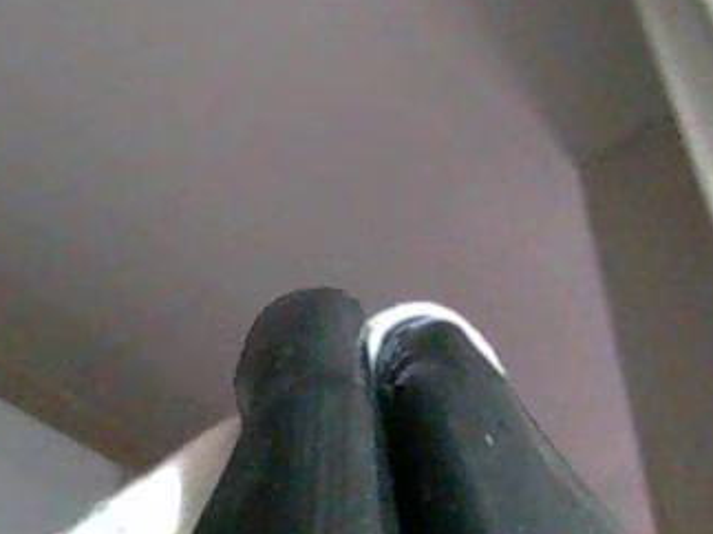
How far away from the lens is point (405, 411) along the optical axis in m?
0.075

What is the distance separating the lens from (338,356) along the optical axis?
78mm

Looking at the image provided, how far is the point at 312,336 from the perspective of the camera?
0.082 m

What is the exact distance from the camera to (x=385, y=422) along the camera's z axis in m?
0.077

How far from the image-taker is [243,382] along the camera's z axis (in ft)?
0.269
